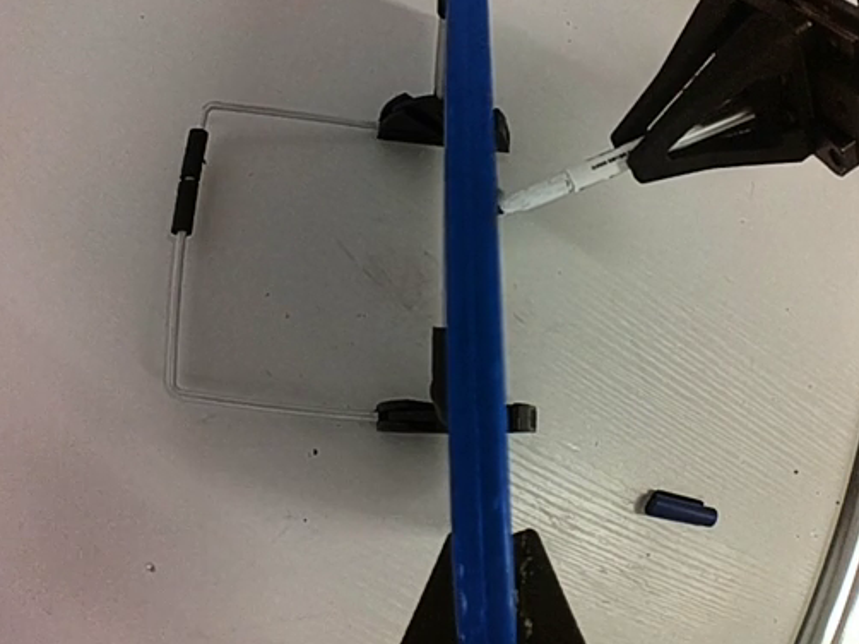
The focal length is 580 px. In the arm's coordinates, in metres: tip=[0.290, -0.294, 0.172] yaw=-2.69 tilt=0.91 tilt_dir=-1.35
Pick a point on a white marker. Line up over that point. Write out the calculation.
White marker: at (610, 165)
Spot straight below the gripper: (396, 520)
Offset right in the picture ~ 0.065 m
Offset up in the picture ~ 0.134 m
Picture right, in the arm's axes = (cos(yaw), sin(yaw)) = (cos(-2.69), sin(-2.69)) = (-0.900, -0.436)
Picture up, in the arm's axes = (-sin(yaw), cos(yaw)) = (0.436, -0.900)
Move = offset right * picture right + offset up * picture up = 0.065 * (-0.900, -0.436) + 0.134 * (0.436, -0.900) = (0.000, -0.149) m
New position = tip + move = (0.290, -0.294) + (0.000, -0.149) = (0.290, -0.443) m
Length of the move = sqrt(0.000**2 + (-0.149)**2) = 0.149 m
Already lined up (within 0.02 m)? 0.149 >= 0.02, so no
